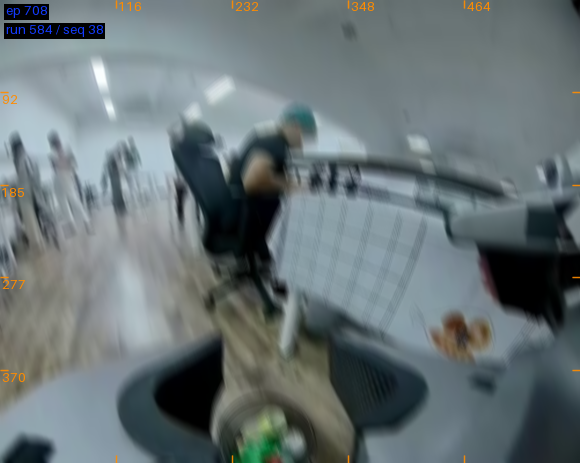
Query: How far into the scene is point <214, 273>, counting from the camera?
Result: Around 128.8 centimeters.
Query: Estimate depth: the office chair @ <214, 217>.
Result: Around 88.5 centimeters.
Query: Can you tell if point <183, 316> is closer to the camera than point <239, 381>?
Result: No.
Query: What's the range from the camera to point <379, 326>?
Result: Around 38.4 centimeters.
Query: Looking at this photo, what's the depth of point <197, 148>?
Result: Around 96.0 centimeters.
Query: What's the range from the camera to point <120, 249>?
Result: Around 143.4 centimeters.
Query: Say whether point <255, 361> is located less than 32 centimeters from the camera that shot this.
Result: No.
